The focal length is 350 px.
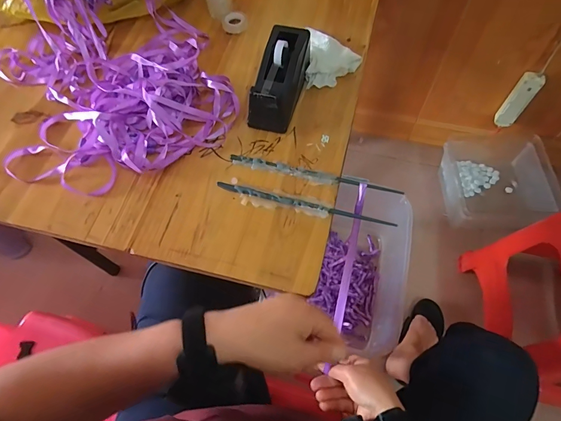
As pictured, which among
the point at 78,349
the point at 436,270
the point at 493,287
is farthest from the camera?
the point at 436,270

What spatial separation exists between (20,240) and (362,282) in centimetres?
116.2

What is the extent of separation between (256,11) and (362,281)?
0.816 meters

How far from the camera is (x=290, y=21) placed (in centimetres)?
63.5

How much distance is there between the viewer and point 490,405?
52.2cm

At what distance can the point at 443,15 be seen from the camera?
0.968 meters

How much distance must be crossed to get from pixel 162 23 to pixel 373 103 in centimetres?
81.7

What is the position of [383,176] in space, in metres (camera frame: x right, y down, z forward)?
(0.398, -0.133, 1.369)

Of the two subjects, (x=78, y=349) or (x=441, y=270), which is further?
(x=441, y=270)

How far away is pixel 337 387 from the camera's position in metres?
0.523

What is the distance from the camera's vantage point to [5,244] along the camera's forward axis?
1.205 metres

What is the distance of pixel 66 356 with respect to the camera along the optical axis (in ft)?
1.053

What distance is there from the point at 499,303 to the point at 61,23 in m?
1.123

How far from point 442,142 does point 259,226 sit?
105.4cm

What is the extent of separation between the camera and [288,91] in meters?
0.521

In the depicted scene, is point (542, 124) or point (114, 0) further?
point (542, 124)

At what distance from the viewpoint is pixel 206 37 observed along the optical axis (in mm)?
621

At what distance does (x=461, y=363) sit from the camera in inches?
21.82

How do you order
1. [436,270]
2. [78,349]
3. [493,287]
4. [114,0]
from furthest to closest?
[436,270], [493,287], [114,0], [78,349]

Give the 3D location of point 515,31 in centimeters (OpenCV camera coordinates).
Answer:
(62.2, -47.3, 93.6)

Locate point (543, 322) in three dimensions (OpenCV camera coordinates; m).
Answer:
(0.818, 0.347, 1.099)

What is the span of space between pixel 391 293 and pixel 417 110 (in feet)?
2.105

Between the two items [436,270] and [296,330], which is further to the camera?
[436,270]
